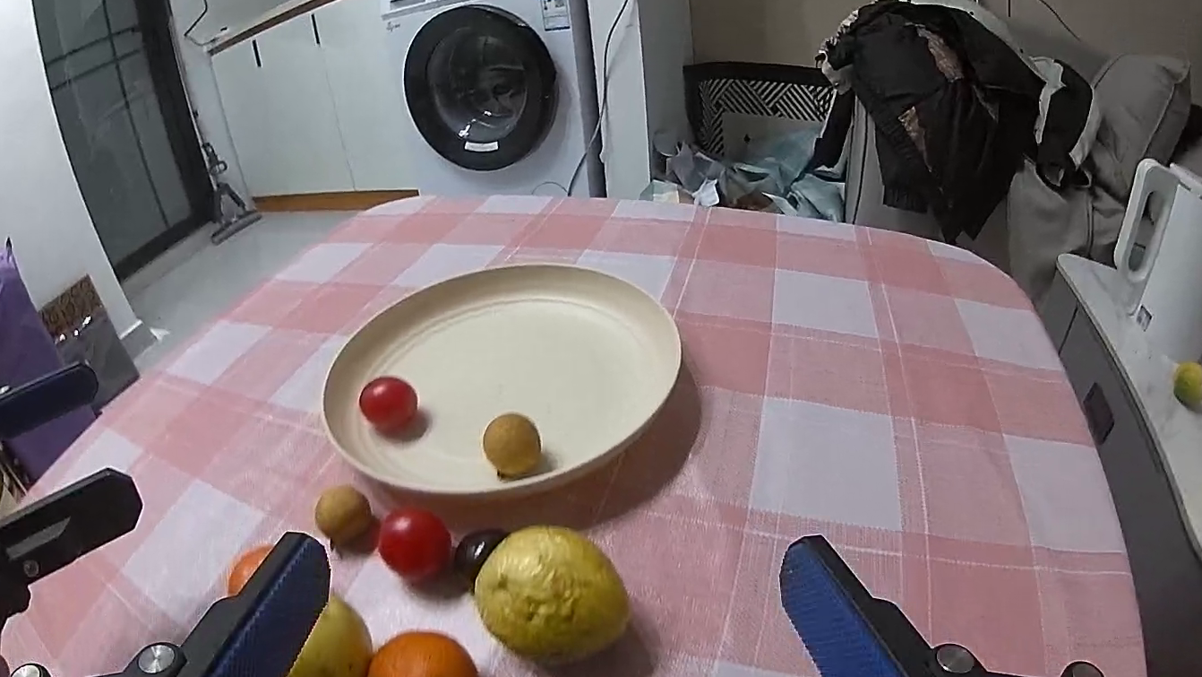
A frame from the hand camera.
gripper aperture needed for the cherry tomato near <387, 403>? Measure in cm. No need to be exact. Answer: 3 cm
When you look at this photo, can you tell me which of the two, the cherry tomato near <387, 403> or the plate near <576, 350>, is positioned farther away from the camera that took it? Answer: the plate
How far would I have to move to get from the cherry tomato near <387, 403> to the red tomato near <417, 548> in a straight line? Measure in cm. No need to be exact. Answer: 10 cm
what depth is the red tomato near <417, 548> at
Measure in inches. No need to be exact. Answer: 8 in
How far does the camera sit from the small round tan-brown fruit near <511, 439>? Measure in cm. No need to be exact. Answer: 25 cm
